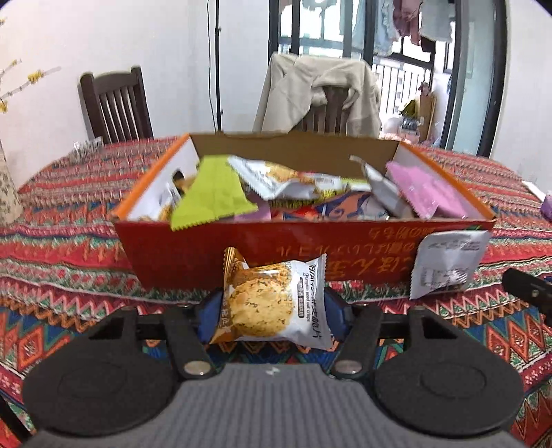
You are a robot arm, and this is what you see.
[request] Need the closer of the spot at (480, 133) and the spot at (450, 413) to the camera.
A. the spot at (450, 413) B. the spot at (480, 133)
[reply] A
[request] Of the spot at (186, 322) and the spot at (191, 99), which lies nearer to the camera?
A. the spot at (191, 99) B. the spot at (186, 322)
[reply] B
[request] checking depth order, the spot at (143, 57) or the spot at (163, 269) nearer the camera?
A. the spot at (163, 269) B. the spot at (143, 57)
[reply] A
